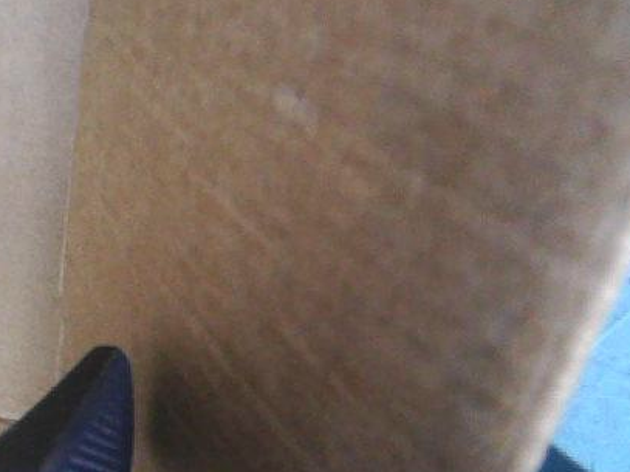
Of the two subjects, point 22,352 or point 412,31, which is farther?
point 22,352

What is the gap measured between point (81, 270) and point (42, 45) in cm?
6.0

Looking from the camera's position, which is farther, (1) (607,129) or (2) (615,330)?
(2) (615,330)

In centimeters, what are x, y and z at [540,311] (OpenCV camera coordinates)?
(2.1, 0.7, 7.3)

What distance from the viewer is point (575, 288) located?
7.1cm

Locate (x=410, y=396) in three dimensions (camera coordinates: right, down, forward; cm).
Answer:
(1.0, 1.7, 8.5)

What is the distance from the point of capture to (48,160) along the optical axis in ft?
0.64

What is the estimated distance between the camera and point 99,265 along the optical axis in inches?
6.80

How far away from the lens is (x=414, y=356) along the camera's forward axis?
0.08 meters

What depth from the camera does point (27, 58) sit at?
0.632ft

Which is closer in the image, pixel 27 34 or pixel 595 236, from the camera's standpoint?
pixel 595 236

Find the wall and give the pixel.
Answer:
(381, 175)

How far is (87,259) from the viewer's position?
18.1 centimetres

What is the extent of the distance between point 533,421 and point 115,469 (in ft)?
0.20

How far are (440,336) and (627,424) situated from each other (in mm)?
160

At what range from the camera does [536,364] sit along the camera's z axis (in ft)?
0.24

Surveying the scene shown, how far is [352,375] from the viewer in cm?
9.2
